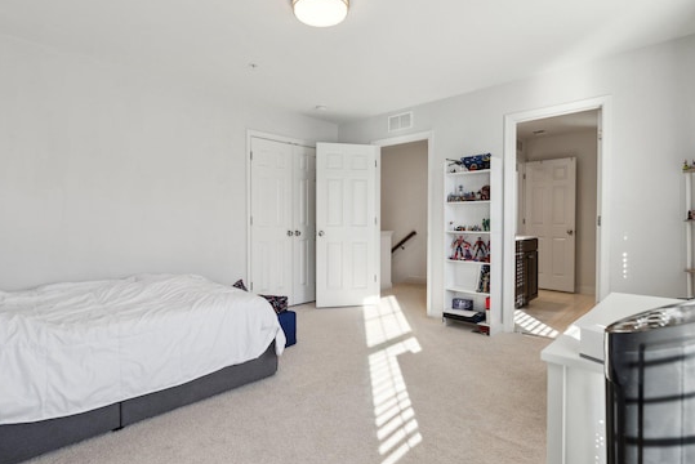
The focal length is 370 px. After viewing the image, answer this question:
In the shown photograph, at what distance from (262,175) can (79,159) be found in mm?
1838

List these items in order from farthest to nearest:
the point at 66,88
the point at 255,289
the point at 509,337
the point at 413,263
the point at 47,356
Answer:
1. the point at 413,263
2. the point at 255,289
3. the point at 509,337
4. the point at 66,88
5. the point at 47,356

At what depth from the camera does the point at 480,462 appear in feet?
5.94

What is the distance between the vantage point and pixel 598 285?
10.7 feet

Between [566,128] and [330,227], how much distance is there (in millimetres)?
3843

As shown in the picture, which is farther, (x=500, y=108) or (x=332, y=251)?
(x=332, y=251)

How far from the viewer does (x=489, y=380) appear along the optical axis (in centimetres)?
270

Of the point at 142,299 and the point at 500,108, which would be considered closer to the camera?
the point at 142,299

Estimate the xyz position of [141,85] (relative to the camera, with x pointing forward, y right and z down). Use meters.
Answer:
(3.41, -1.93, -1.37)

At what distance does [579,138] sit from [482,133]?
9.38 feet

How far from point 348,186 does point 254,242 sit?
4.61ft

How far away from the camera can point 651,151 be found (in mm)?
3006

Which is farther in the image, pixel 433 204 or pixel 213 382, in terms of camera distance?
pixel 433 204

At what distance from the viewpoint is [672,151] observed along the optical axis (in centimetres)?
291

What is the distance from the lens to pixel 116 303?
8.08 ft

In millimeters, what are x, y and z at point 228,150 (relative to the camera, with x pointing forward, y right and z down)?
(4095, -1323, -914)

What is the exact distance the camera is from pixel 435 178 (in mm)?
4377

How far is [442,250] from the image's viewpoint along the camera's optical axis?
168 inches

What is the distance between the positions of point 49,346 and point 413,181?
19.6 feet

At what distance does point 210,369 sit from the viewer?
235cm

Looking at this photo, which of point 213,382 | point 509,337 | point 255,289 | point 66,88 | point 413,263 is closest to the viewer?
point 213,382

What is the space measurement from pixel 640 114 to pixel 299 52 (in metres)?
2.79

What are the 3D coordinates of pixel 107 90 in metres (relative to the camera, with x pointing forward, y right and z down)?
(3.21, -2.12, -1.25)
